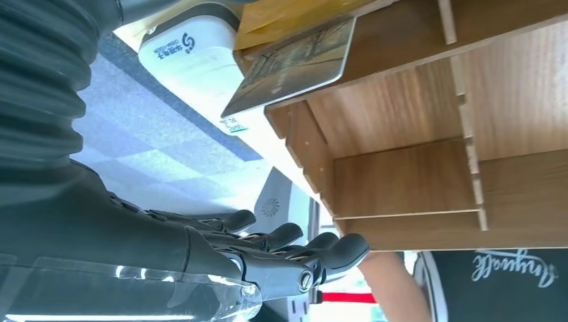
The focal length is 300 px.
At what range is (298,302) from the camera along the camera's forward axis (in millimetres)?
1373

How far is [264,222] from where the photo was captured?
151.7cm

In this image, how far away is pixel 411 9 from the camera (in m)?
0.15

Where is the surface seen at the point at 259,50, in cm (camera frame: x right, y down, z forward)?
(-1.3, -5.9, 16.3)

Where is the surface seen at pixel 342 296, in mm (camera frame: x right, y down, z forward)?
(327, 759, 1685)

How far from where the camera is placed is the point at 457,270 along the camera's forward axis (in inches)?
27.82

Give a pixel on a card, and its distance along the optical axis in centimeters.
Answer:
(292,63), 13.4 centimeters

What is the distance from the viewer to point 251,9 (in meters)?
0.18

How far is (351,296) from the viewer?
5.445 ft

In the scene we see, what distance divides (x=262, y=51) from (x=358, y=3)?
5.3 centimetres

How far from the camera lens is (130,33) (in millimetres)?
252

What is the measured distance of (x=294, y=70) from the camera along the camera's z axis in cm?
12.7
